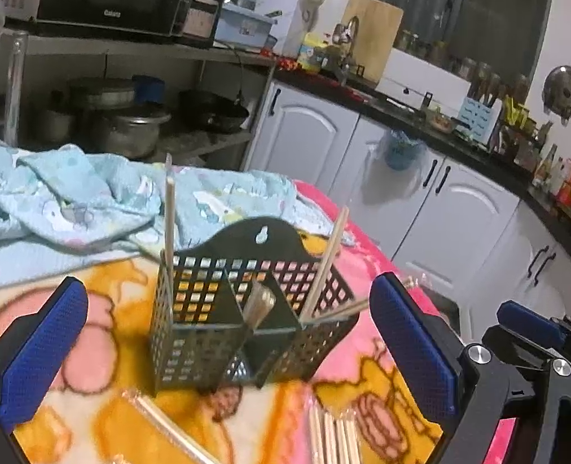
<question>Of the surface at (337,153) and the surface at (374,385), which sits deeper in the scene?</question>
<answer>the surface at (337,153)</answer>
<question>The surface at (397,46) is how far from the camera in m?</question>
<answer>1.71 m</answer>
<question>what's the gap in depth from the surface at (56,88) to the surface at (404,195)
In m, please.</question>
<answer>0.60 m</answer>
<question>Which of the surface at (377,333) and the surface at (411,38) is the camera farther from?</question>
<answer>the surface at (411,38)</answer>
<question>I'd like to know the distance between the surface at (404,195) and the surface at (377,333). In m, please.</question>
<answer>1.09 m</answer>
